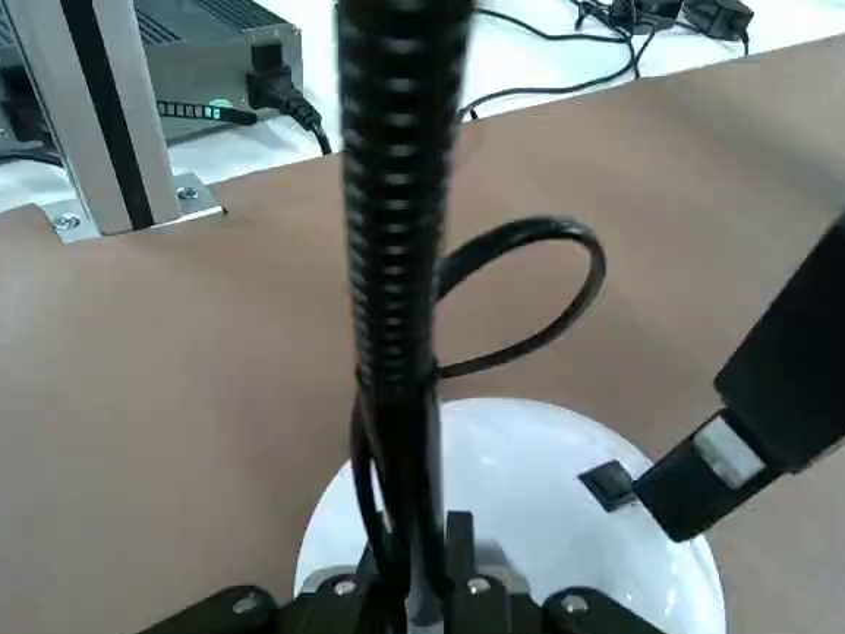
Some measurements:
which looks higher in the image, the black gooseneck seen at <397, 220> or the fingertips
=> In the image, the black gooseneck seen at <397, 220> appears higher than the fingertips.
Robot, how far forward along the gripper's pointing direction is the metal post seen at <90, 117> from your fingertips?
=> The metal post seen at <90, 117> is 9.6 centimetres ahead.
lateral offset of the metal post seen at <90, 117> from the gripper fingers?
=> About 14.7 centimetres left.
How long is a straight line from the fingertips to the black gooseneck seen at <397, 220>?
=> Something like 11.7 centimetres.
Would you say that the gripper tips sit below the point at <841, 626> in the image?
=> No.
